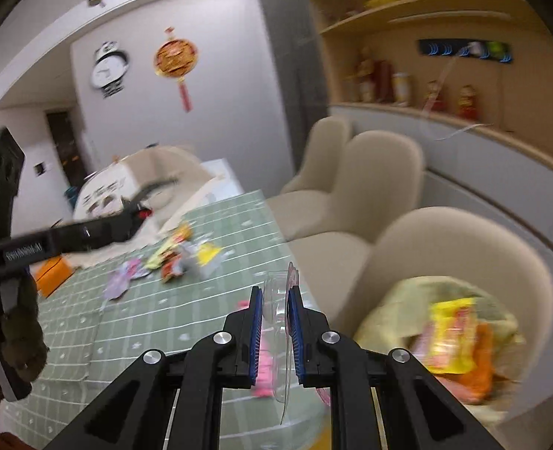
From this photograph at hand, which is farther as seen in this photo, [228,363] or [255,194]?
[255,194]

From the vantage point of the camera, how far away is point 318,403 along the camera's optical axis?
20.7 centimetres

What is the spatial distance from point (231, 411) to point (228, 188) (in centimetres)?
71.0

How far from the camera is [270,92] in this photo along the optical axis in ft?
6.05

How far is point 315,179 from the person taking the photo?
136.0cm

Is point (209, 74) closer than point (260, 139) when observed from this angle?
Yes

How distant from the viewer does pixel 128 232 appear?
0.16 m

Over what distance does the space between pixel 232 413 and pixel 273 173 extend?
2176 mm

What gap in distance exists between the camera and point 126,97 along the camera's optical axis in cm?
146.0

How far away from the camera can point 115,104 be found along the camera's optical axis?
1453 mm

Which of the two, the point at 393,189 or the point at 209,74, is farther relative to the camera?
the point at 209,74

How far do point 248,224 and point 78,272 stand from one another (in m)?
0.60

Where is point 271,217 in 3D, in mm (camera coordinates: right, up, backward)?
(-12, 18, -570)

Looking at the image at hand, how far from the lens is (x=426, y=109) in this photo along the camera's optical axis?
77.6 cm

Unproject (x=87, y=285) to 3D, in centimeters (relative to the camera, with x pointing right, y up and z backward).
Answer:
(-53.0, -15.9, -46.2)

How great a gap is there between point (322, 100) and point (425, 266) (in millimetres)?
1307

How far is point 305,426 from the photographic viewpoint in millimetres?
191
